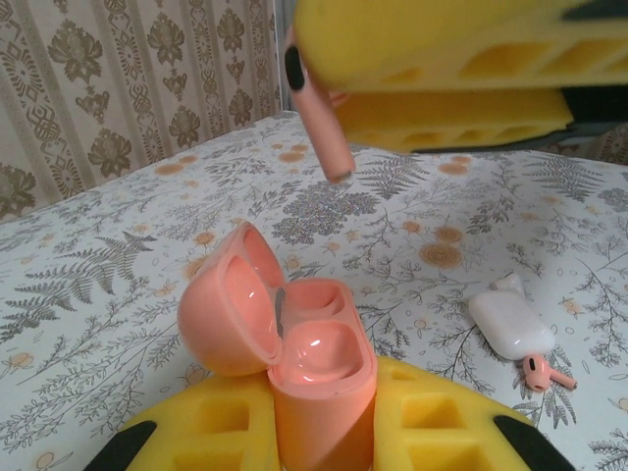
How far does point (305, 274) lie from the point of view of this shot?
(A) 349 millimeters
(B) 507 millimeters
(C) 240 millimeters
A
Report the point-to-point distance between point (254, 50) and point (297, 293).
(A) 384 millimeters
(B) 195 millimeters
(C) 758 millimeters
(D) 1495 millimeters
C
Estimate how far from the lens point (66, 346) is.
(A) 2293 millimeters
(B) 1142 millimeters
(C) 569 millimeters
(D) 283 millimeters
D
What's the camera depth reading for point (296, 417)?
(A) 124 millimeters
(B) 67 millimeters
B
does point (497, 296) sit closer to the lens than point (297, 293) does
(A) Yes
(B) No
B
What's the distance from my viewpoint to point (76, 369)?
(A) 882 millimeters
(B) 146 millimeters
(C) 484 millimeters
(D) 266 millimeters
D
